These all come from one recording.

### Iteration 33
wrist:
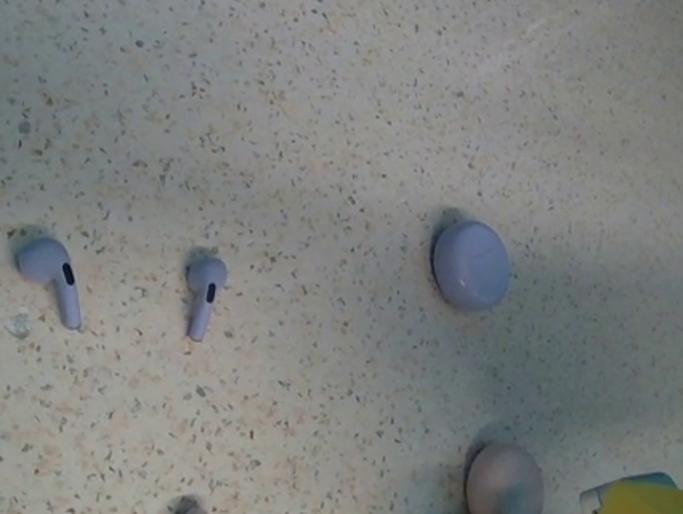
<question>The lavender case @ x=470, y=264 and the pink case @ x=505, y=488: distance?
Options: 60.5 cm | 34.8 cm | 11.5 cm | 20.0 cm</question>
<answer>11.5 cm</answer>

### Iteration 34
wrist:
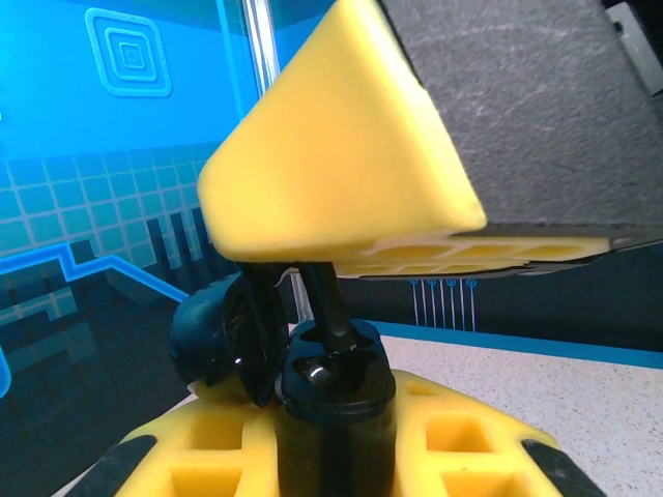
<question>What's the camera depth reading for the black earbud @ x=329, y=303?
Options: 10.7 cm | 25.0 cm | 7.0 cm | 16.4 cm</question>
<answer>7.0 cm</answer>
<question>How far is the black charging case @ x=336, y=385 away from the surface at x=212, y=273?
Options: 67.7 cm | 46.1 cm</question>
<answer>67.7 cm</answer>
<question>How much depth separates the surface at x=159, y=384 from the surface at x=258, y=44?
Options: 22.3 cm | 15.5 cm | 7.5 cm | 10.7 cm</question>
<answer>15.5 cm</answer>

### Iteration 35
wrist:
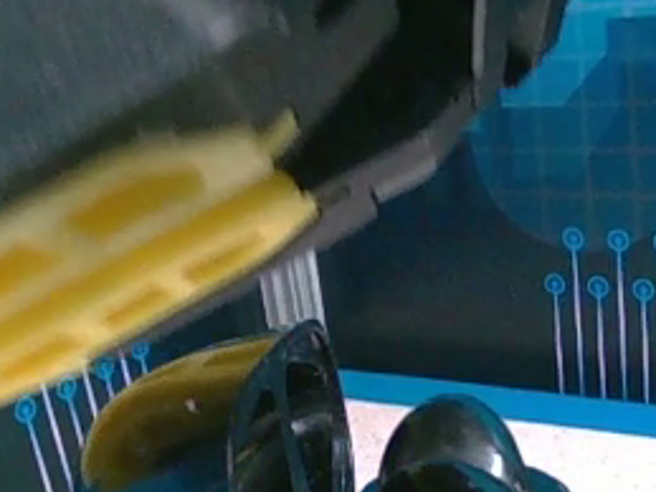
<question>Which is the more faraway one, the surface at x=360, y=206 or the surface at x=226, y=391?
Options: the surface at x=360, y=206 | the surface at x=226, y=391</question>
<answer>the surface at x=360, y=206</answer>
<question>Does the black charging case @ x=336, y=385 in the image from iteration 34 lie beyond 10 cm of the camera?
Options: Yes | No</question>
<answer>No</answer>
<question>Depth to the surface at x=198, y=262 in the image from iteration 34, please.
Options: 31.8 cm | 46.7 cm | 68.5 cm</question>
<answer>68.5 cm</answer>
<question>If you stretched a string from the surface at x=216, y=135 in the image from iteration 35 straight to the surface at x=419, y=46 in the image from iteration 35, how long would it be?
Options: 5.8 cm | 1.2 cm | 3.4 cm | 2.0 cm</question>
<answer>3.4 cm</answer>
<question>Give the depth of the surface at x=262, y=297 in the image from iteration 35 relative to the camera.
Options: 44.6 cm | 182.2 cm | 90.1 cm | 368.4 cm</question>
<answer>90.1 cm</answer>
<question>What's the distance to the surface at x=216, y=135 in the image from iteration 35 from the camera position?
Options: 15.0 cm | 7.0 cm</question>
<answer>7.0 cm</answer>
